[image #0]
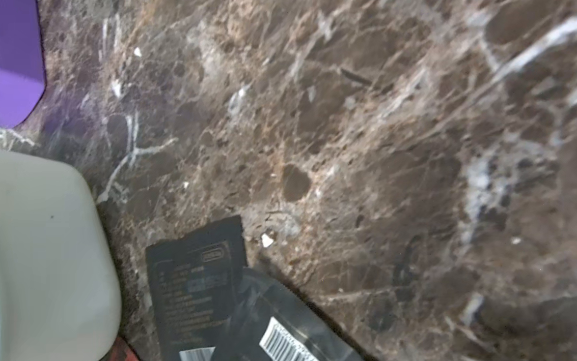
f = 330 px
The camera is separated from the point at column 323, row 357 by 13.4 cm.
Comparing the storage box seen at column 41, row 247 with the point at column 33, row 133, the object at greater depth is the point at column 33, row 133.
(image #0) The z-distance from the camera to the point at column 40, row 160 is 25.7 cm.
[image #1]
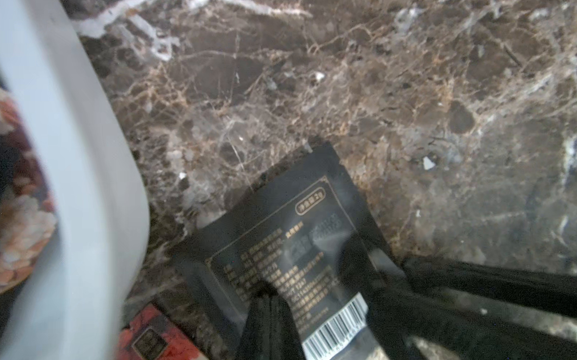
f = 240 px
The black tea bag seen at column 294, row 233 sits 10.2 cm from the camera.
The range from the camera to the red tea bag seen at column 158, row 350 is 9.3 cm.
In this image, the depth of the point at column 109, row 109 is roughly 8.1 cm.
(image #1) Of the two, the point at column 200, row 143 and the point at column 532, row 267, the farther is the point at column 532, row 267.
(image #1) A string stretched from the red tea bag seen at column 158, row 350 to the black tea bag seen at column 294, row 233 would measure 6.7 cm.
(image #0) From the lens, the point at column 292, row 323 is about 14.4 cm away.
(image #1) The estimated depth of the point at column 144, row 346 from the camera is 9.1 cm.
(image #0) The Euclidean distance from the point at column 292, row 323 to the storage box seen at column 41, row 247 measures 15.8 cm.
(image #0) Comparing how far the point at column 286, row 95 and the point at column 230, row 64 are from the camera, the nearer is the point at column 286, row 95.
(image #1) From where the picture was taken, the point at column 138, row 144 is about 9.2 cm away.
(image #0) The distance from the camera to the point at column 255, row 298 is 15.8 cm.
